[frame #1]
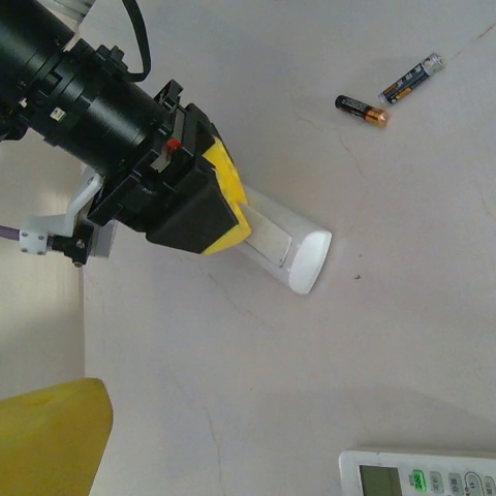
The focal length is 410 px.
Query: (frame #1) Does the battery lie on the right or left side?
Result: Right.
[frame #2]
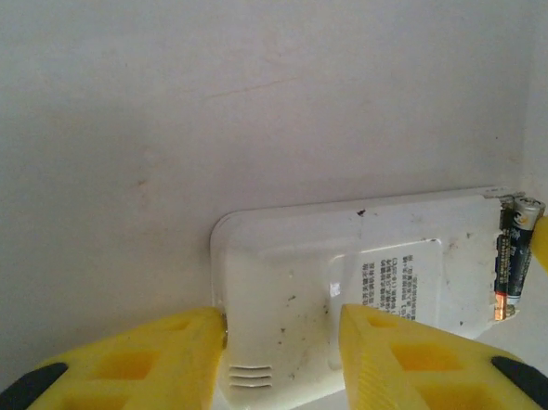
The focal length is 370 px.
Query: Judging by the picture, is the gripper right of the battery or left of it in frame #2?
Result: Left.
